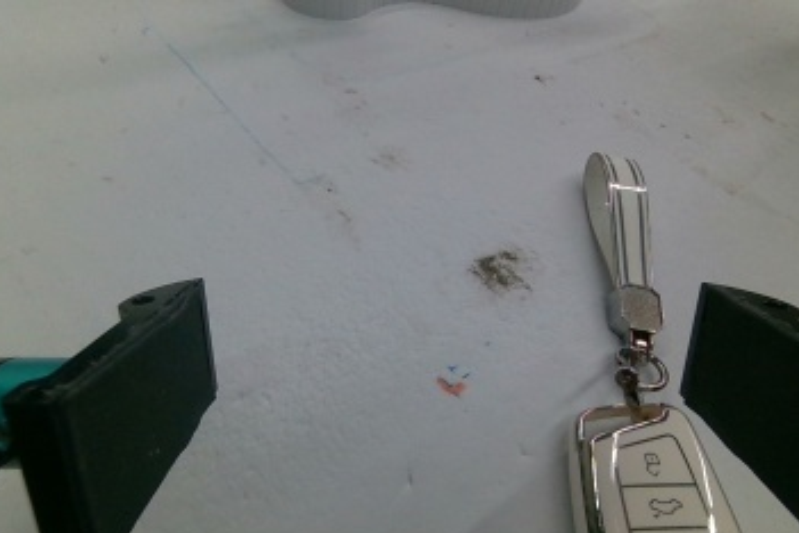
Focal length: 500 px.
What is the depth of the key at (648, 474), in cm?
12.9
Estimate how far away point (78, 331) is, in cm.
15.0
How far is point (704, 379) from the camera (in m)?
0.09
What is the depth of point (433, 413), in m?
0.15
